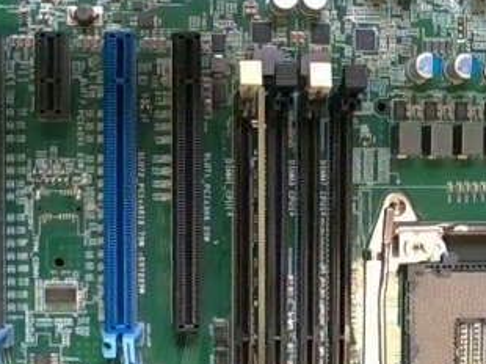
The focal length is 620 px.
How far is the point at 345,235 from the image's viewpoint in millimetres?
199

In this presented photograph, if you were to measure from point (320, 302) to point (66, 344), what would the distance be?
0.082 metres

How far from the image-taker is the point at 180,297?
0.625 ft

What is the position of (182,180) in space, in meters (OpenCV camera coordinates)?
(-0.019, -0.001, 0.192)

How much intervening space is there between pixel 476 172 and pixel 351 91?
55 millimetres

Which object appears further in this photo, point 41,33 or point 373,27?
point 373,27

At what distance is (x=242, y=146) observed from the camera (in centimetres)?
19.6

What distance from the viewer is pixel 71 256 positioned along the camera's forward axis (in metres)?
0.191

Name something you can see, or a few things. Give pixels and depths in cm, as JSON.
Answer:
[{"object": "ram", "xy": [264, 248], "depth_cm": 19.0}, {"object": "empty processor socket", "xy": [476, 351], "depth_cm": 20.6}]

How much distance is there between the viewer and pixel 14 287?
0.189 metres

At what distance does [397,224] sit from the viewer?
0.665ft

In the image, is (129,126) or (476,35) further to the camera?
(476,35)

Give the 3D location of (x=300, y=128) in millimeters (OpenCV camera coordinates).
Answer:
(18, -17, 197)

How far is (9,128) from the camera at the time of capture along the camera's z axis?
18.9 centimetres

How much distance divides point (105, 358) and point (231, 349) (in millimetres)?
40

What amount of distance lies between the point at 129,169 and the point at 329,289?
0.244 ft

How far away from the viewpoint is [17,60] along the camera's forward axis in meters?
0.189
